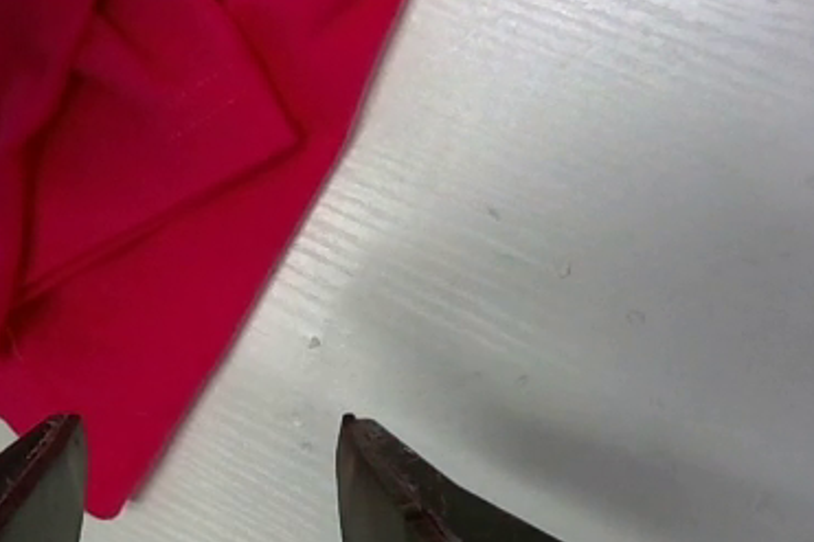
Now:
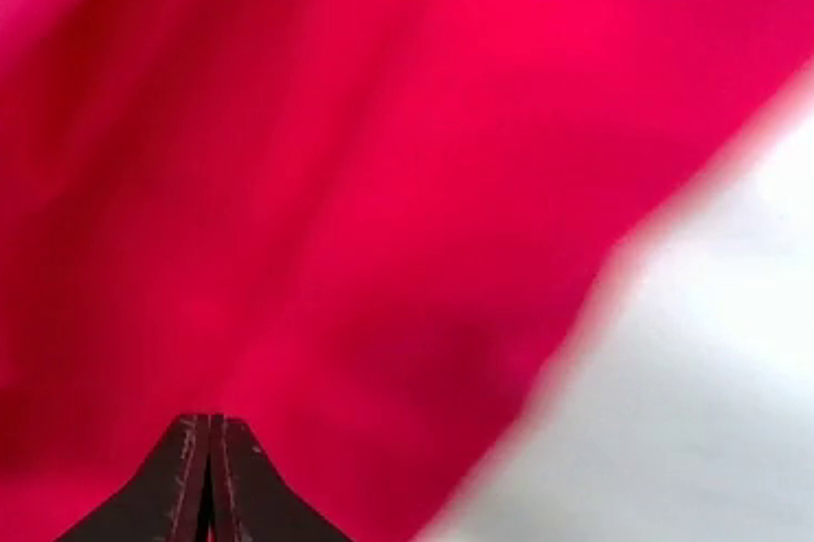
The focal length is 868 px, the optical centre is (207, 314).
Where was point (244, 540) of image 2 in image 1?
on the gripper
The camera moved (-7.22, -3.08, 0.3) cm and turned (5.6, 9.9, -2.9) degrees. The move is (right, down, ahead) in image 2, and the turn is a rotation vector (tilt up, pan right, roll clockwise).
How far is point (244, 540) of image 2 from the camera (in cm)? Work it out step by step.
In image 1: it moves with the camera, so can't triangulate
Depth by eye ≈ 8.8 cm
